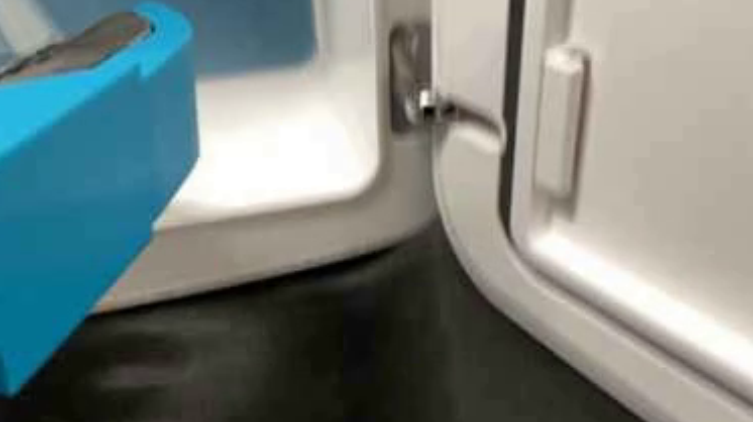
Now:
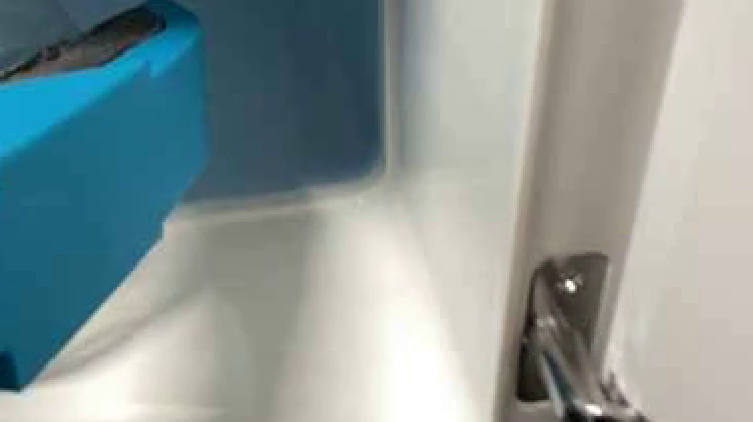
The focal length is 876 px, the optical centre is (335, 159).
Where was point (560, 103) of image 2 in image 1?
out of view
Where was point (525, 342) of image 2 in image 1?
[392, 92]
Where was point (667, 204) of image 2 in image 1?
out of view
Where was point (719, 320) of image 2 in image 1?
[468, 9]
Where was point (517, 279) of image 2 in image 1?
[377, 37]
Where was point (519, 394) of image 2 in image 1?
[393, 128]
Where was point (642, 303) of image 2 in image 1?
[438, 24]
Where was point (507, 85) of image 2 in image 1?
out of view
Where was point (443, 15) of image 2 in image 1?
out of view
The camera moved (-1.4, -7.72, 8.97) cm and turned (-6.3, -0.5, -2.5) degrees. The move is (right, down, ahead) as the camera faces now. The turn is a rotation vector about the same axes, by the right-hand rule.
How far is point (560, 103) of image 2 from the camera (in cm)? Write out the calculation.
In image 1: out of view, so can't triangulate
Estimated depth ≈ 12.0 cm
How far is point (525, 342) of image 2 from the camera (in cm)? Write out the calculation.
In image 1: (392, 92)
Lens distortion: small
Corrected for the turn = (392, 92) rotated by (6.3, 0.5, 2.5) degrees = (406, -3)
Disparity in y = -3 − 342 = -345 px
Pixels from centre = -3 − 159 = -162 px
Depth = (focal length × move down − pixels from centre × move ahead) / disparity = (876 × (-7.72) − (-162) × 8.97) / (-345) = (-6762.72 − (-1453.14)) / (-345) = -5309.58 / (-345) = 15.4 cm
